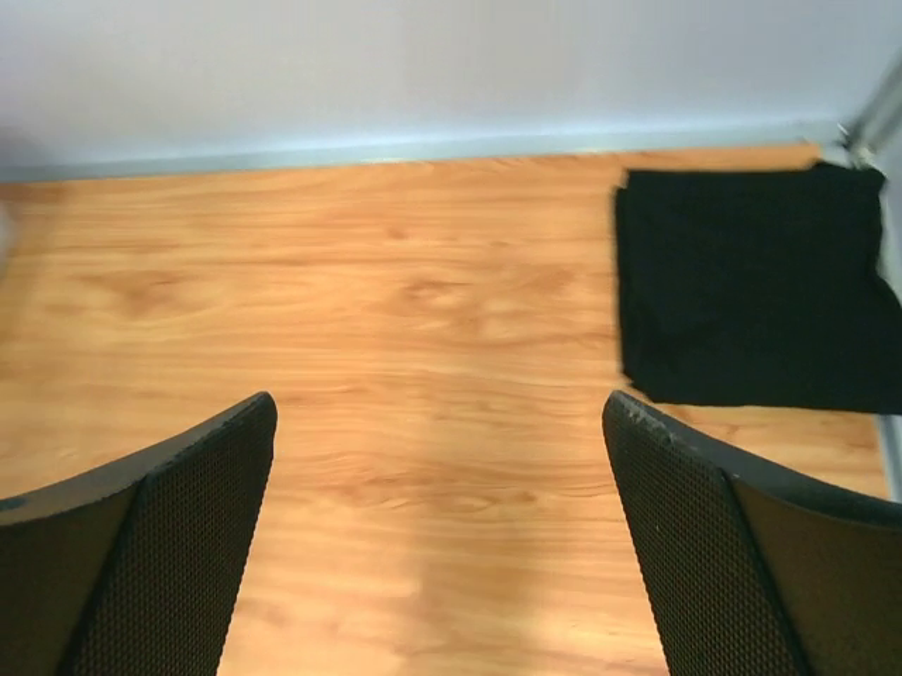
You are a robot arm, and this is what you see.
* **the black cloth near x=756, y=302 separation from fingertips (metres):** 0.41
